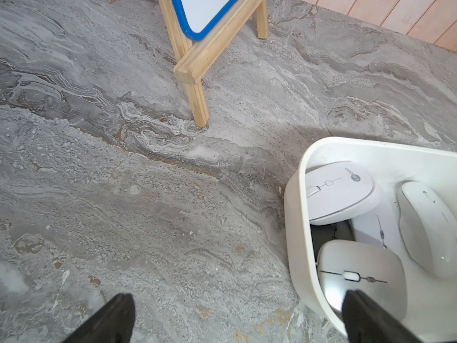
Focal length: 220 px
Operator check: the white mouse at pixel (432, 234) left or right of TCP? right
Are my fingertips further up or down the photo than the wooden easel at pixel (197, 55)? down
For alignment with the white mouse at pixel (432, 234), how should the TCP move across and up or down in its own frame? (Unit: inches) right: 8.4 inches and down: 3.1 inches
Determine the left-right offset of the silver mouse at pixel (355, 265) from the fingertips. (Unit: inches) right: 3.8 inches
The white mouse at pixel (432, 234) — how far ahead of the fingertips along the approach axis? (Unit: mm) about 128 millimetres
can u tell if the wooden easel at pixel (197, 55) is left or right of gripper left
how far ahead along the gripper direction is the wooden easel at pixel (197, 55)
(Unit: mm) about 149 millimetres
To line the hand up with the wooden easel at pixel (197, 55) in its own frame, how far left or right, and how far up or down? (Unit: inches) left: 1.4 inches and up: 3.4 inches
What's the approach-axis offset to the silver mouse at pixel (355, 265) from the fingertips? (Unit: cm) about 7.1 centimetres
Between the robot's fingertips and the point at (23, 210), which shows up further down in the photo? the robot's fingertips
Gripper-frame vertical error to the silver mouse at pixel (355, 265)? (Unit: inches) down: 2.4 inches
